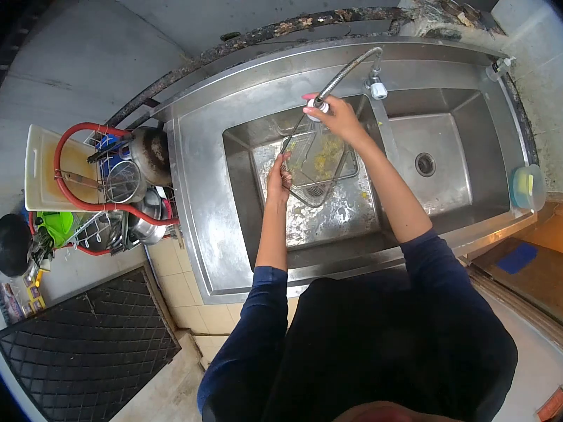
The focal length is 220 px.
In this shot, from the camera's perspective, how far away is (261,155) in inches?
37.84

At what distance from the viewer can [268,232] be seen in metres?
0.510

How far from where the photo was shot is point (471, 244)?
516mm

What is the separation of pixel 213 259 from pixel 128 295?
118.0 cm

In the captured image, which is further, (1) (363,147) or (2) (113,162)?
(2) (113,162)

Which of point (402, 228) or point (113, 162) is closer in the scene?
point (402, 228)

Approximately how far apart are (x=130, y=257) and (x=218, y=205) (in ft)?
4.625

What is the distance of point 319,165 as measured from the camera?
898 millimetres

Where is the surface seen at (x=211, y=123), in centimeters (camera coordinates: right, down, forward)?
(-24.9, -30.9, 69.0)

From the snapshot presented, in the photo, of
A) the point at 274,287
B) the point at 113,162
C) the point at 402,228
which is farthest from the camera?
the point at 113,162

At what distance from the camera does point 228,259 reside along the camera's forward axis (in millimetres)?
703

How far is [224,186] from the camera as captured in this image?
0.685 m

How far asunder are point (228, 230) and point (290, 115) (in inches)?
21.76

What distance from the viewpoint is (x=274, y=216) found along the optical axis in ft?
1.726

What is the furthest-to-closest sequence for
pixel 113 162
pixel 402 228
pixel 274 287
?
pixel 113 162, pixel 274 287, pixel 402 228

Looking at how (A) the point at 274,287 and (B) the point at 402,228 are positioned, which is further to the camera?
(A) the point at 274,287

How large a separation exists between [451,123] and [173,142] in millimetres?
1261

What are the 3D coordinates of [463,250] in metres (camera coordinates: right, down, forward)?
(0.613, 0.130, 0.526)

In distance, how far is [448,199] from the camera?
2.659 feet

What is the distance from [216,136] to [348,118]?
0.482m

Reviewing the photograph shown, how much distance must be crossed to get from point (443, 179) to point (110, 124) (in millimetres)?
1446

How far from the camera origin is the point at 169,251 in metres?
1.771

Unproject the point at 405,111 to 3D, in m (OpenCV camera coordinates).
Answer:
(0.576, -0.474, 0.814)
